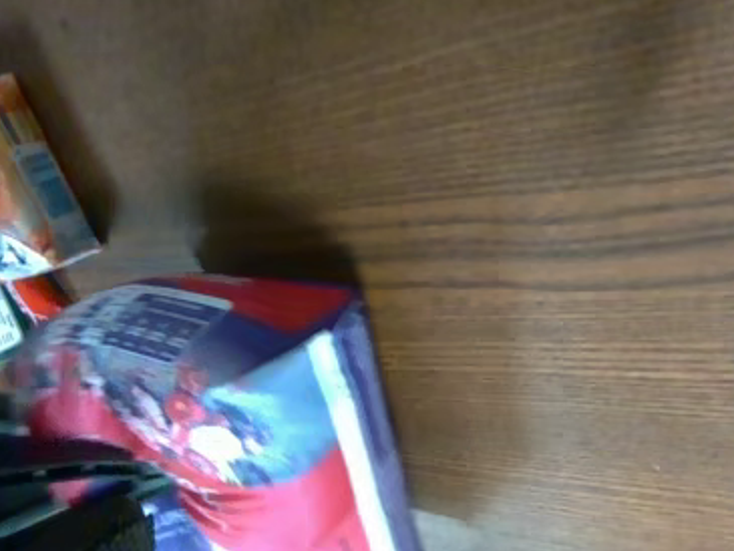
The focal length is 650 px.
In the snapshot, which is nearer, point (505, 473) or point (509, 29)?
point (509, 29)

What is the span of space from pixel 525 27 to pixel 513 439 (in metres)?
0.13

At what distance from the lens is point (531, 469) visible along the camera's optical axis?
0.21m

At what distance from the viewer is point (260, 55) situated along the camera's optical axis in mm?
204

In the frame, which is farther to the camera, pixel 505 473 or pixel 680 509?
pixel 505 473

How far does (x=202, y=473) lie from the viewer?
198 millimetres

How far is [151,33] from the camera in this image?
227mm

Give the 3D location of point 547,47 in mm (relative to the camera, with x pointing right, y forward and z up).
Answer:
(43, 151, 54)

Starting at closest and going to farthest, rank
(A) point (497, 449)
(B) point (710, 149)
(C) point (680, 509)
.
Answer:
(B) point (710, 149) → (C) point (680, 509) → (A) point (497, 449)

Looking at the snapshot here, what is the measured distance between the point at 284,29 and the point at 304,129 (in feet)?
0.10

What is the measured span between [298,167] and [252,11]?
4.7 centimetres

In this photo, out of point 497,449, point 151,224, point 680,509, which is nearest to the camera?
point 680,509

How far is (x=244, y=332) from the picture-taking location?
198 millimetres

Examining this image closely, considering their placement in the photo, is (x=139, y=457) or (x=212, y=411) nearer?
(x=212, y=411)

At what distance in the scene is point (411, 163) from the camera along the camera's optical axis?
188 mm

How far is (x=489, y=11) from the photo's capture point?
156mm

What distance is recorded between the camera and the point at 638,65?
0.14m

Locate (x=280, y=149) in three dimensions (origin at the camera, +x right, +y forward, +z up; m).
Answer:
(-0.026, 0.216, 0.040)

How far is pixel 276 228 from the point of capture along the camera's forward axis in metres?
0.23

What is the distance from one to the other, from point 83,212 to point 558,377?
0.704 feet

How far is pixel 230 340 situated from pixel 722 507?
0.496 ft

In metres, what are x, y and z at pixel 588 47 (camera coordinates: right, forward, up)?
(0.051, 0.146, 0.053)

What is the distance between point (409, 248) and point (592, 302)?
0.192ft
